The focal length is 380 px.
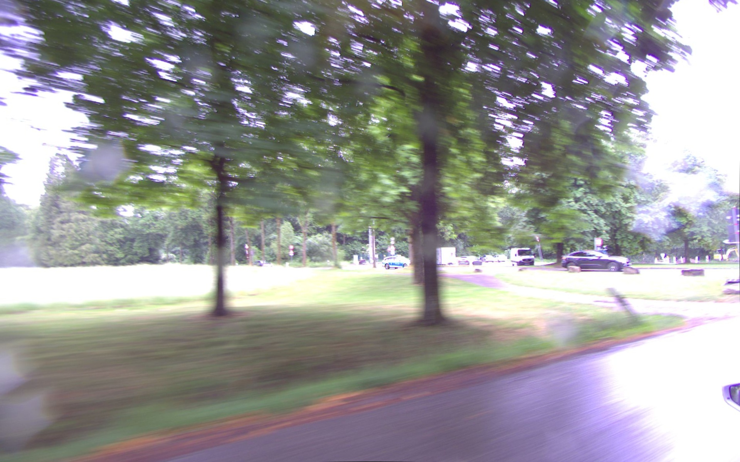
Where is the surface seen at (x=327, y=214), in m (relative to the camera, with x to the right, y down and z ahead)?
(-1.61, -0.67, 13.47)

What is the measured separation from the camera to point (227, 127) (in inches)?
194

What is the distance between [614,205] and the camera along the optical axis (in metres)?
38.4

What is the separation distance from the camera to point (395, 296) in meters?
15.0

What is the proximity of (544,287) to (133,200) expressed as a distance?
15612mm

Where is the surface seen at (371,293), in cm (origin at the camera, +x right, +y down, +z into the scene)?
(-6, 254, 1689)

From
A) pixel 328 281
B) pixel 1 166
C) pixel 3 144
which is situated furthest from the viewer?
pixel 328 281

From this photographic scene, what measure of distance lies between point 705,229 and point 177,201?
49567mm

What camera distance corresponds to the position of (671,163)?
41565 mm

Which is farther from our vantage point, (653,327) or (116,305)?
(116,305)

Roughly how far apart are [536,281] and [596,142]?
12.6 m

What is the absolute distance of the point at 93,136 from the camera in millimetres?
8852

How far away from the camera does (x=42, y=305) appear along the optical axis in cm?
1348

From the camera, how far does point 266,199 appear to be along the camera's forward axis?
4486mm

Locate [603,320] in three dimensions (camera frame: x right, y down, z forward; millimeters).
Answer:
(4308, 1563, 7079)

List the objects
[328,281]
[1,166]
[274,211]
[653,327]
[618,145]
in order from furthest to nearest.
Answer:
[328,281] > [1,166] > [618,145] > [653,327] > [274,211]

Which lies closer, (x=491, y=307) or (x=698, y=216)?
(x=491, y=307)

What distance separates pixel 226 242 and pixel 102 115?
13.9ft

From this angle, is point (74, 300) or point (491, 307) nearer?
point (491, 307)

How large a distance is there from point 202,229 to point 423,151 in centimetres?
7777

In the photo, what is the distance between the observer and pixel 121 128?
360 inches

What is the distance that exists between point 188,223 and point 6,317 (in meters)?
70.4

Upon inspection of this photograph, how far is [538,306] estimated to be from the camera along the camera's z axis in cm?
1125
